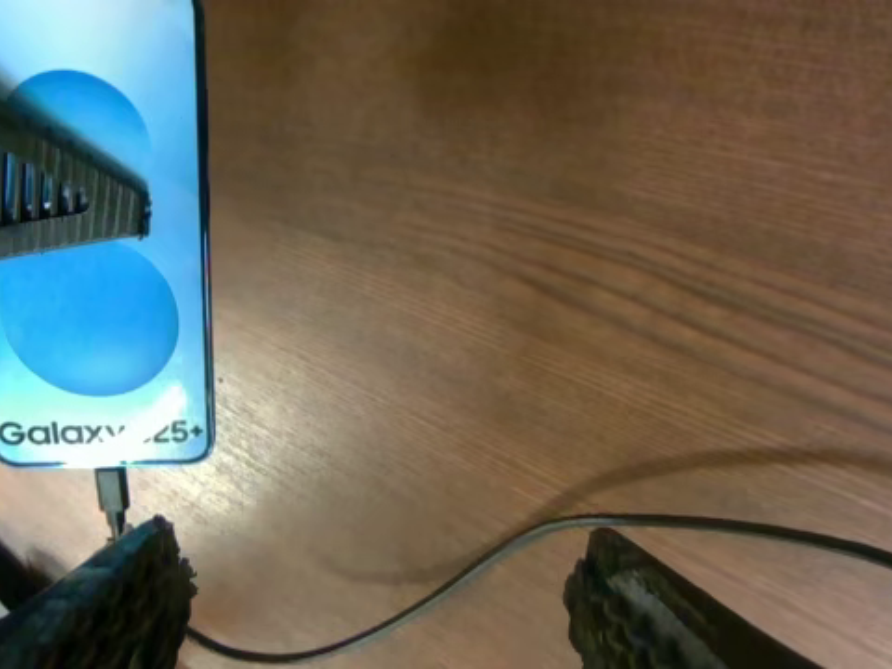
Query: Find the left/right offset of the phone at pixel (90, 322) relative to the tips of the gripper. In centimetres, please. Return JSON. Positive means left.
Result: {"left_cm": 9.8}
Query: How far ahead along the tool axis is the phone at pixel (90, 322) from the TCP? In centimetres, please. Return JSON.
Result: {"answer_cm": 10.9}
